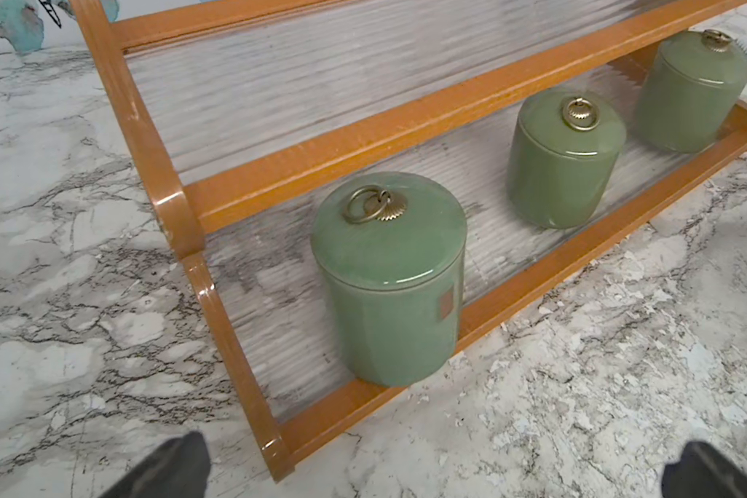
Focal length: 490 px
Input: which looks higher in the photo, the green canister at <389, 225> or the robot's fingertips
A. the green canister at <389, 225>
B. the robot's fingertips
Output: A. the green canister at <389, 225>
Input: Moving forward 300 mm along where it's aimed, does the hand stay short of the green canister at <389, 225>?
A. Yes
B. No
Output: B. No
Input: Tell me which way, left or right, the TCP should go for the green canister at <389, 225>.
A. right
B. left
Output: B. left
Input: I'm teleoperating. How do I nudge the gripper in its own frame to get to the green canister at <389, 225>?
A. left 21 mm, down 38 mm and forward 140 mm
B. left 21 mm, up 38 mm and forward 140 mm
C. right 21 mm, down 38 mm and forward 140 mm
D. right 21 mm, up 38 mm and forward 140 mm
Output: A. left 21 mm, down 38 mm and forward 140 mm
